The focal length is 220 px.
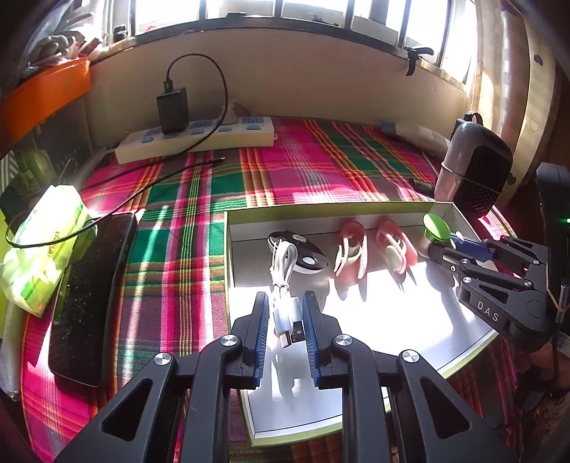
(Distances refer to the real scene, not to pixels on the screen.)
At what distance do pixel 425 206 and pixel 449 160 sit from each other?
91mm

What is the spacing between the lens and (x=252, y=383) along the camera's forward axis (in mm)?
66

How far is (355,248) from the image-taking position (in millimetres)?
165

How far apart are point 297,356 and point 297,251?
6.8cm

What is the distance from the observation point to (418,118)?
1.398 feet

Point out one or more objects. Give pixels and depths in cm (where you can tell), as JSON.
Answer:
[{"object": "black charger", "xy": [172, 108], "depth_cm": 24.4}, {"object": "coiled white USB cable", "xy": [283, 259]}, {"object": "phone", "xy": [93, 291]}, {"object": "power strip", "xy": [200, 137], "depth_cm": 27.0}, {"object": "green tissue pack", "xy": [40, 267]}, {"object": "black round case", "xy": [303, 249], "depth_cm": 15.6}]

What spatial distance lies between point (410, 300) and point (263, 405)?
13.7cm

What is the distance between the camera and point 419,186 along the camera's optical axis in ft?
0.874

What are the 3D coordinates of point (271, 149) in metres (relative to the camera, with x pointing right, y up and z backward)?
(-0.018, 0.133, -0.295)

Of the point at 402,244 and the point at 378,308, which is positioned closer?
the point at 378,308

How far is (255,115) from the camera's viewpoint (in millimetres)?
387

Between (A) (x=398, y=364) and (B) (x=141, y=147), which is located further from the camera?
(B) (x=141, y=147)

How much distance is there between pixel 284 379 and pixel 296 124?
1.335ft

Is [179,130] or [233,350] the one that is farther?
[179,130]

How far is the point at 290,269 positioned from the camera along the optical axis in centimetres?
13.7

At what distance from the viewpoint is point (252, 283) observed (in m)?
0.154

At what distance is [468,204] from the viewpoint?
0.718ft

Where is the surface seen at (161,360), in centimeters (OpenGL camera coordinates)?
(-4.5, -4.3, -6.2)
